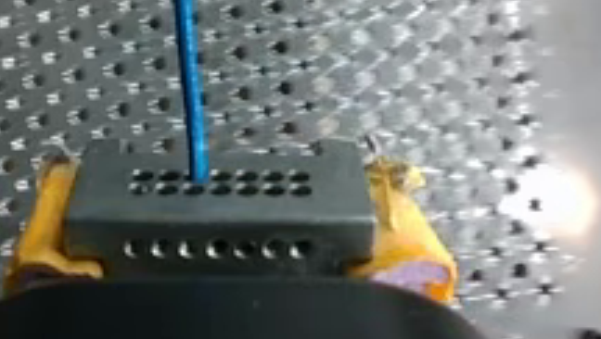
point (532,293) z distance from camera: 423 millimeters
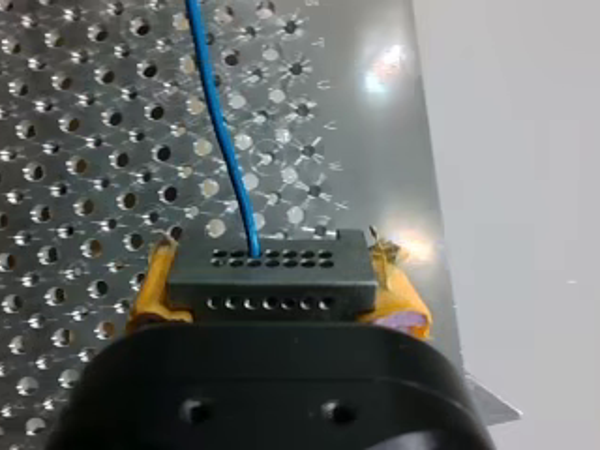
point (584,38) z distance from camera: 315 millimeters
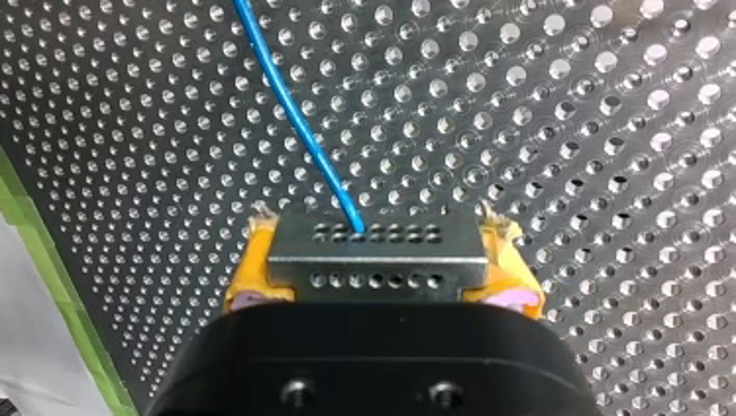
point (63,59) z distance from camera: 405 millimeters
